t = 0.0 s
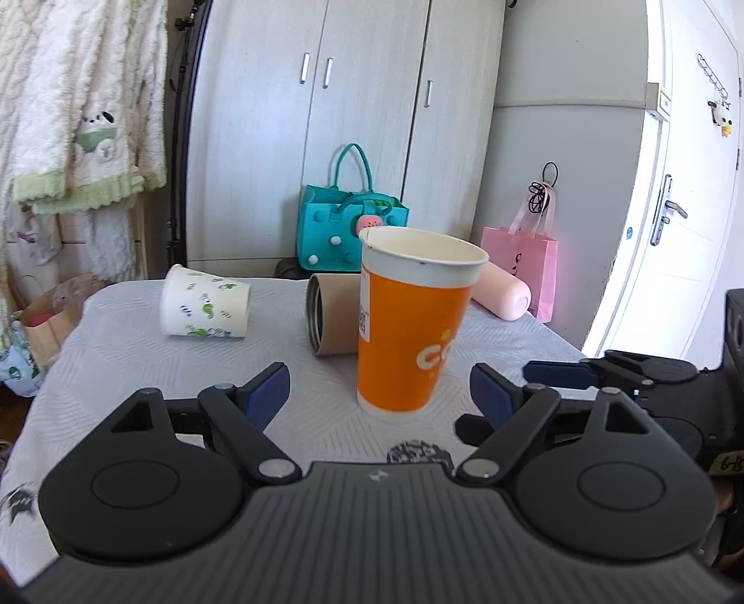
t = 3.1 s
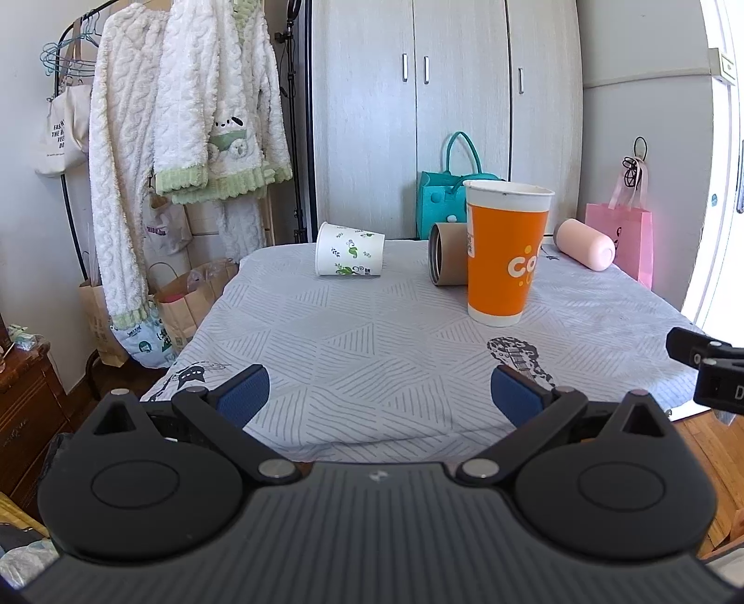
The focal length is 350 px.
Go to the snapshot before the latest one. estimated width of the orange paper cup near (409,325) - 7 cm.
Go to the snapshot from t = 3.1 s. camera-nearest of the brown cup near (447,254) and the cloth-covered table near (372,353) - The cloth-covered table.
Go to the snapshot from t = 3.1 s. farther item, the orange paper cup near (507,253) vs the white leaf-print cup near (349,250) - The white leaf-print cup.
